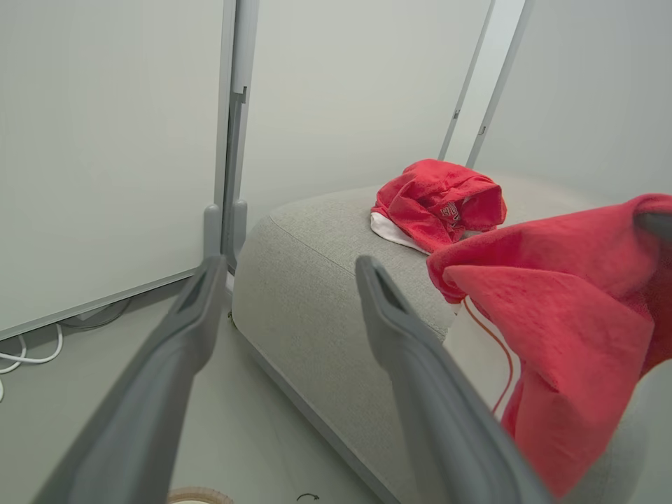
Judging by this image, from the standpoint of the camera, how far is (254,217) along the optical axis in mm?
877

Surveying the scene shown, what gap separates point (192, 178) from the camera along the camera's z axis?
691 millimetres

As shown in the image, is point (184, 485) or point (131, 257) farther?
point (131, 257)

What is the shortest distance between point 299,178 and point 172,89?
1.393 ft

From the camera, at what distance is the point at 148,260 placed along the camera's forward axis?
2.283ft

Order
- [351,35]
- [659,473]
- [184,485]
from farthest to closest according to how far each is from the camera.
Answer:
[351,35] → [659,473] → [184,485]

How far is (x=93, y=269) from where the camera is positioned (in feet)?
2.00

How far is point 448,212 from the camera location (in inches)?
18.54

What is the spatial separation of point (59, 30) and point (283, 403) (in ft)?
2.29

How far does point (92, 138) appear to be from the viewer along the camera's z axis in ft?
1.69

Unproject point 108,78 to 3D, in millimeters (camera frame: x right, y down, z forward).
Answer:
(-362, -278, 496)

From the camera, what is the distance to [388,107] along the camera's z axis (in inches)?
42.81

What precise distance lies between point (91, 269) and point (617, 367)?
2.449 feet

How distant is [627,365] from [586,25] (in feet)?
4.52

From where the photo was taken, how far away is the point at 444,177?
1.542 feet

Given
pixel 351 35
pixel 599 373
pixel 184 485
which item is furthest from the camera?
pixel 351 35

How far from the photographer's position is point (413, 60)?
1.06 m

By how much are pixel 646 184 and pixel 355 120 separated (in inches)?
38.24

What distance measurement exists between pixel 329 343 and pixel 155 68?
0.54 m

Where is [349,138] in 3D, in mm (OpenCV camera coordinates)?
(41, -340, 1017)

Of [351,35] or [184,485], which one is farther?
[351,35]

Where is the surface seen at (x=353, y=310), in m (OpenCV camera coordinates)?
(0.021, 0.071, 0.421)
